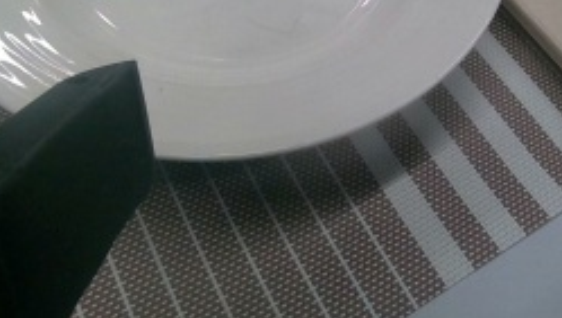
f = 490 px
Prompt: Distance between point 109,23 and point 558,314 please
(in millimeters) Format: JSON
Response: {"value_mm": 192}

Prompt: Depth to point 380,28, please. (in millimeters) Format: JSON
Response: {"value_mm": 178}

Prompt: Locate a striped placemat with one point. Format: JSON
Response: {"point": [253, 269]}

